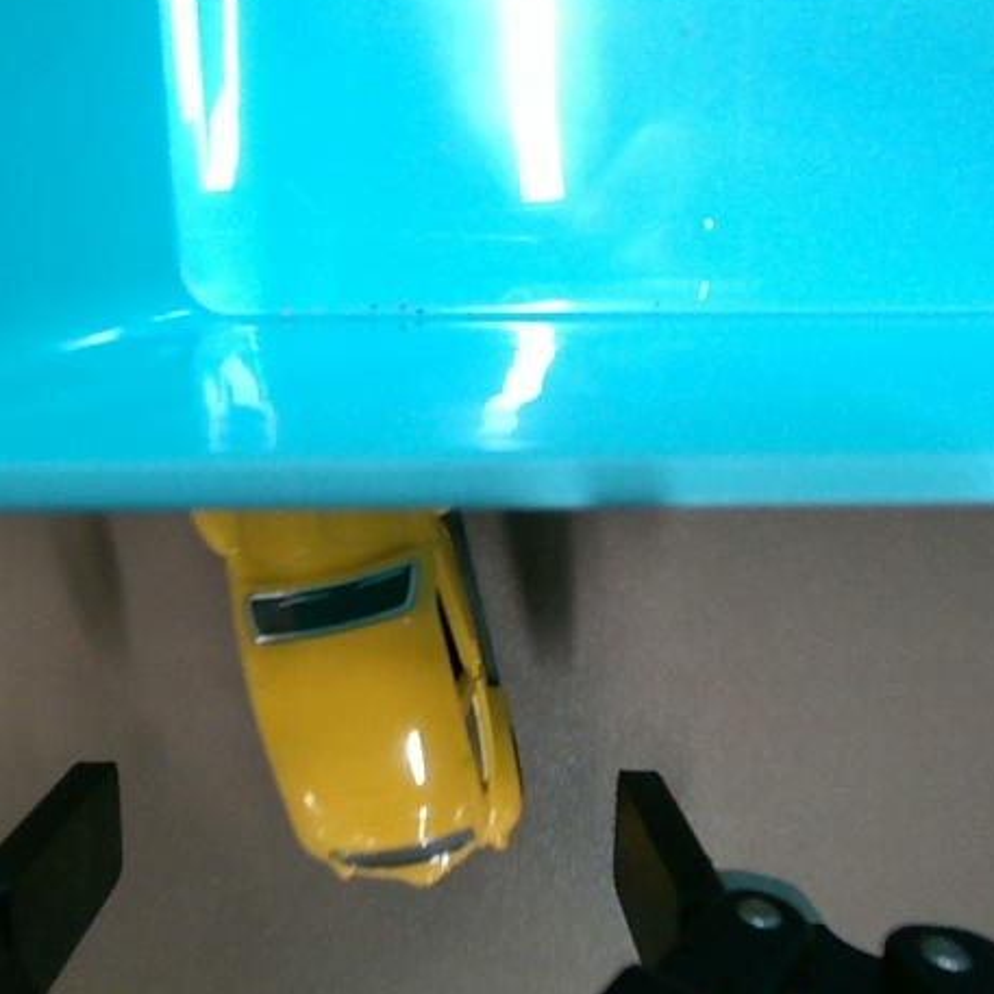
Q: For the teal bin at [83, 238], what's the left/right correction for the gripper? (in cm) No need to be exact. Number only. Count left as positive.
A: 4
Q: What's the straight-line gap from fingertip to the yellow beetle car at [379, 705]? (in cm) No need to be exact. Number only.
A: 3
